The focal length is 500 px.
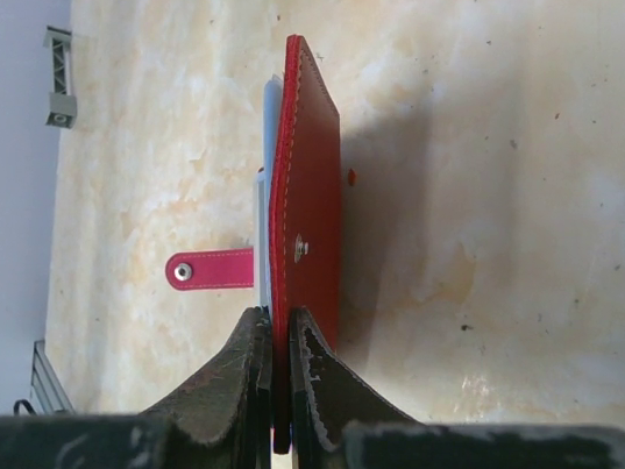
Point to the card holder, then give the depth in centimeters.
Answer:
(307, 187), 14.7 centimeters

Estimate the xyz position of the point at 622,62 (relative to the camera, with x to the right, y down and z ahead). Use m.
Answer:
(0.082, -0.046, 0.137)

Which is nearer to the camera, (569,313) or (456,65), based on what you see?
(569,313)

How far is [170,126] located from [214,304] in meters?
0.15

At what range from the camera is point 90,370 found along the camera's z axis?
0.53m

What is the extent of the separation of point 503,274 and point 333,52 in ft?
0.43

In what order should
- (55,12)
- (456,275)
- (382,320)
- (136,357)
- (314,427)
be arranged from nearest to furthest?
(314,427) → (456,275) → (382,320) → (136,357) → (55,12)

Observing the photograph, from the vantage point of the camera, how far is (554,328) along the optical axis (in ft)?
0.48

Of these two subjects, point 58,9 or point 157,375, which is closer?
point 157,375

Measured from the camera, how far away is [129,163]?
1.479ft

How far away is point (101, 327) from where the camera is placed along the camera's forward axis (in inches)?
19.68

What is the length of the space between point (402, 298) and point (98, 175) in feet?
1.45

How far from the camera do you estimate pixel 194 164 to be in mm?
341

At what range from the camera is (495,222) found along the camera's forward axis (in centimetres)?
16.4

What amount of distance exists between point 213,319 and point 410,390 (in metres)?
0.16

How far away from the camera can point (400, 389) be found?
0.19 metres

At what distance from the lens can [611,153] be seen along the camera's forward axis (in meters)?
0.14

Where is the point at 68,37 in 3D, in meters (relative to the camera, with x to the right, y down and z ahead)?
(-0.325, -0.261, 0.660)
